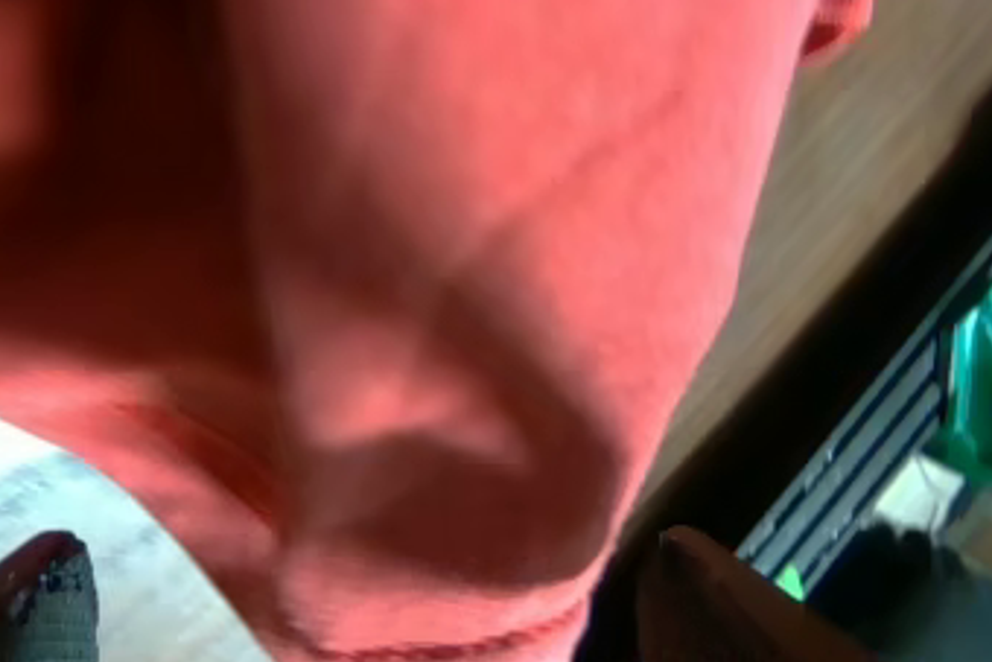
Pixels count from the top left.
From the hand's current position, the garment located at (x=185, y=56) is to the left.
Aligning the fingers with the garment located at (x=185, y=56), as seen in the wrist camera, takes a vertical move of 0.049 m up.
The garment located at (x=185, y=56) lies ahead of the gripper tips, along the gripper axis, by 0.016 m.
